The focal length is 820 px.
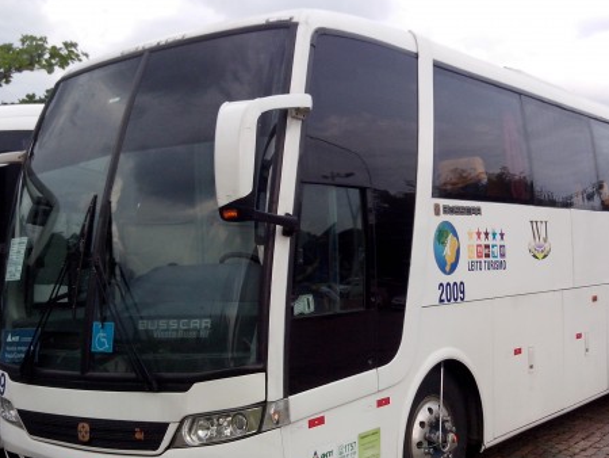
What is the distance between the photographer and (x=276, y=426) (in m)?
4.47

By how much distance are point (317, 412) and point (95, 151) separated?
2.17m

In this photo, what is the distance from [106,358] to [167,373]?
45 cm

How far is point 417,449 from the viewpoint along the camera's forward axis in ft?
18.4

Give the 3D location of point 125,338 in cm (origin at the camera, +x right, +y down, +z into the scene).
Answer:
(-100, 61, 459)

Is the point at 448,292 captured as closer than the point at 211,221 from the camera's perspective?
No

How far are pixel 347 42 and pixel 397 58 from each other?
0.62m

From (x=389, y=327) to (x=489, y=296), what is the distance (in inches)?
60.8

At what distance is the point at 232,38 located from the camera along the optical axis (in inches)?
201

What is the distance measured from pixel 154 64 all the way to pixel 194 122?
2.12 ft

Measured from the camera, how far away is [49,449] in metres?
5.00

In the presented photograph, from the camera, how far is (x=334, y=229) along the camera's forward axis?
16.7 feet

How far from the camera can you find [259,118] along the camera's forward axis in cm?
454

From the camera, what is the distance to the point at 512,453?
303 inches

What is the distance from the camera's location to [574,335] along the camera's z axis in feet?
26.1

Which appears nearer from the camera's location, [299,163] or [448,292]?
[299,163]

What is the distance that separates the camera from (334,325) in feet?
16.2

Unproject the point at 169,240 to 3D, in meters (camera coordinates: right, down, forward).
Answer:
(-0.76, 0.07, 4.69)

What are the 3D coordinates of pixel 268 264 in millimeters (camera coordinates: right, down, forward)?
(-196, 198, 4515)

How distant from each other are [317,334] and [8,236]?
2378 mm

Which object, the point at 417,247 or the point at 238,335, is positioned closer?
the point at 238,335
